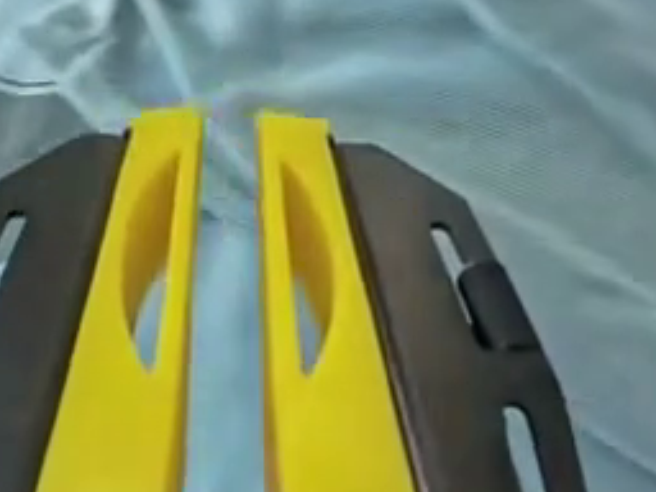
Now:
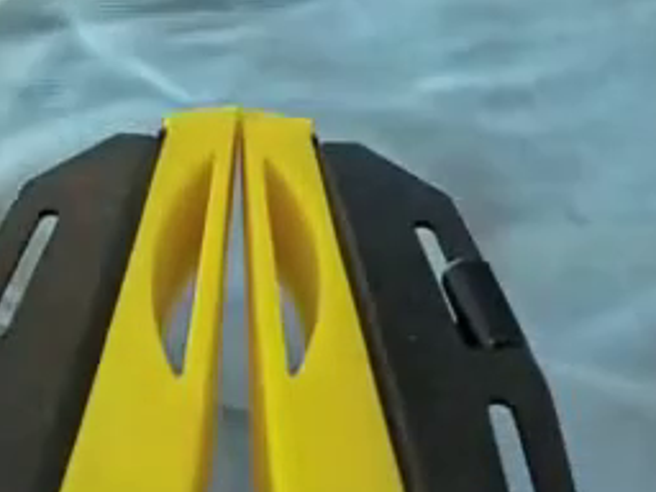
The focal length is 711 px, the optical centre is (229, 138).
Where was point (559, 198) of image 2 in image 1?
out of view
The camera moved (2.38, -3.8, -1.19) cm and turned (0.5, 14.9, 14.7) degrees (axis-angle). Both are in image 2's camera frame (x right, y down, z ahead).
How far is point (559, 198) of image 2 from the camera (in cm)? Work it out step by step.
Same point in image 1: out of view, so can't triangulate
Depth ~ 24.8 cm
